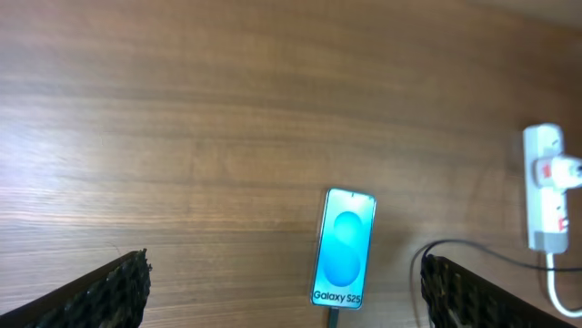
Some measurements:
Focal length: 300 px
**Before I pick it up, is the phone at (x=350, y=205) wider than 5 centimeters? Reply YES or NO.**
YES

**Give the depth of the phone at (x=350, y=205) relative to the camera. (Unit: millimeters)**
388 millimeters

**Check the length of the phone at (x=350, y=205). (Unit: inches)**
5.7 inches

